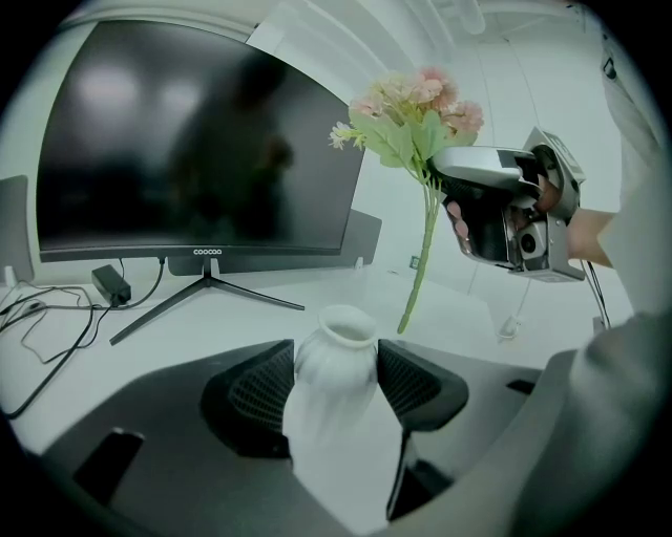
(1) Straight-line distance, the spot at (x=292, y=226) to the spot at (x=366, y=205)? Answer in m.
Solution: They're about 0.547m apart.
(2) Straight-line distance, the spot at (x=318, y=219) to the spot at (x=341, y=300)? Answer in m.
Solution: They're about 0.204m apart.
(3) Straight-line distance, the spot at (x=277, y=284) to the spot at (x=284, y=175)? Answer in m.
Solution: They're about 0.258m apart.
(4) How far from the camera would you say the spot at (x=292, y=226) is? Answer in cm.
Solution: 30.9cm or so.
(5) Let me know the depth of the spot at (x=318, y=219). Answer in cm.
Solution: The camera is 34.7cm from the spot at (x=318, y=219).
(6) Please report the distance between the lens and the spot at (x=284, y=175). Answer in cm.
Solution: That's 25.4cm.
